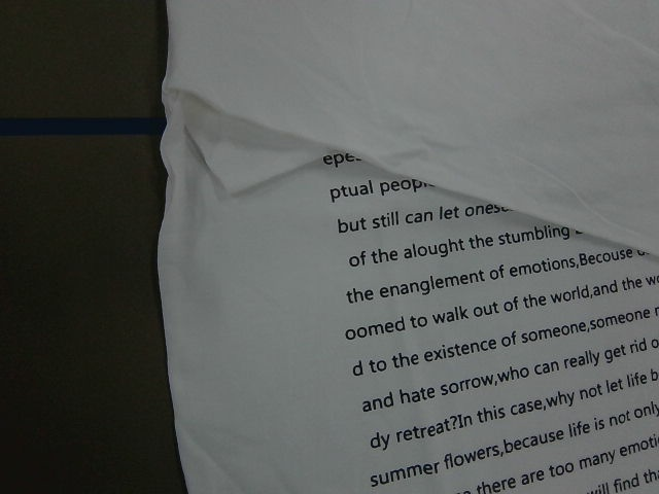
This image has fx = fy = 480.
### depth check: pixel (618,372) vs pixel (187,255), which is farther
pixel (618,372)

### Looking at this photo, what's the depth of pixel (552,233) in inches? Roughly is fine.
13

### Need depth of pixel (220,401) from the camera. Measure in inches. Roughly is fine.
11

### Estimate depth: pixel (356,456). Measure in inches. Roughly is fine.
11

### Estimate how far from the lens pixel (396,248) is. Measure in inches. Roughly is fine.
12

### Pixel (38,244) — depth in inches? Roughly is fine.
10

